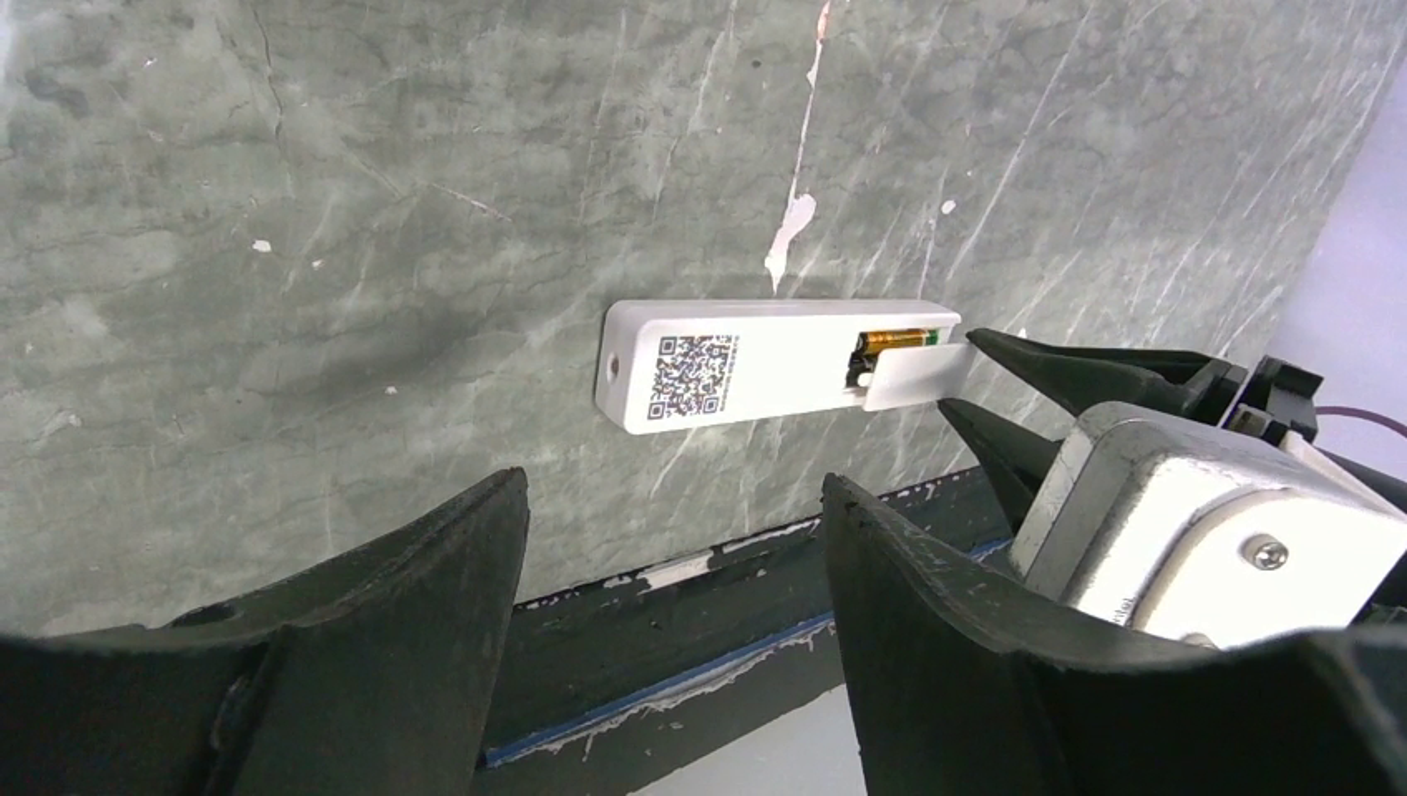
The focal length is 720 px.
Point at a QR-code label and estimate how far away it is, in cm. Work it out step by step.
Position in the image: (691, 365)
Opposite edges: (686, 416), (699, 337)
Apparent span = √((699 - 686)² + (416 - 337)²) = 80 px
Physical span ≈ 2.4 cm
Distance from the camera = focal length × physical span / apparent span = 720 × 2.4 / 80 = 21.6 cm
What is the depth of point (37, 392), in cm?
13.9
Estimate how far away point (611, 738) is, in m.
0.282
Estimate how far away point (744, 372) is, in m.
0.221
